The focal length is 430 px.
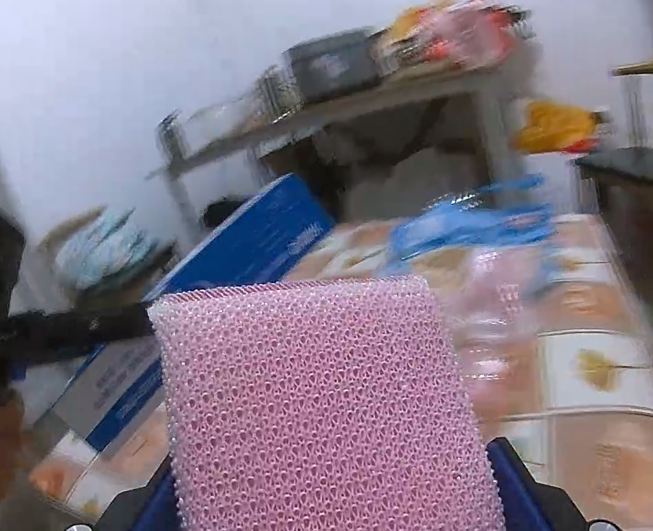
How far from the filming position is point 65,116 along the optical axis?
1659 mm

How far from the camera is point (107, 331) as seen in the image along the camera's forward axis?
0.652 feet

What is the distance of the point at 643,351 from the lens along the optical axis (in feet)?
0.917

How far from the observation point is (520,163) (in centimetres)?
168.8

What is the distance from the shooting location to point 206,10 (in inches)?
95.91

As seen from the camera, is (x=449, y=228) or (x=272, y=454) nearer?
(x=272, y=454)

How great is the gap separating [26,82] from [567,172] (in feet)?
7.975

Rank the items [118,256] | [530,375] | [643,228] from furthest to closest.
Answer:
[118,256]
[643,228]
[530,375]

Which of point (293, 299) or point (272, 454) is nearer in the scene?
point (272, 454)

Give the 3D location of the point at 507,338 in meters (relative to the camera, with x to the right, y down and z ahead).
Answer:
(0.160, 0.061, 0.350)

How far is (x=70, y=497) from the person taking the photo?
1.001 feet

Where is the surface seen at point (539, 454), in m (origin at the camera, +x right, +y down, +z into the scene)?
(0.134, 0.114, 0.224)

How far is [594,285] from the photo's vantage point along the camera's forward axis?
38.0cm

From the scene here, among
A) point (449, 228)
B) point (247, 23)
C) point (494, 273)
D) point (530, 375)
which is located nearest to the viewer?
point (530, 375)

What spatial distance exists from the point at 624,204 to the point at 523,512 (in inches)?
61.55

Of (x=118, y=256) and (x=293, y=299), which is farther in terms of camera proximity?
(x=118, y=256)

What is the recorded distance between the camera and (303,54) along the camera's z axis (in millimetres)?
1120

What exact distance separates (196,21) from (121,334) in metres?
2.902

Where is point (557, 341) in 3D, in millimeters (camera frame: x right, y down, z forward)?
(196, 58, 320)

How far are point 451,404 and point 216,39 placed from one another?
2.988 meters

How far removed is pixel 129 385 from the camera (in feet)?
0.710

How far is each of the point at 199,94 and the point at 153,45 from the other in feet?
1.475

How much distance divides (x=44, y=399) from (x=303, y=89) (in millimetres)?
1805
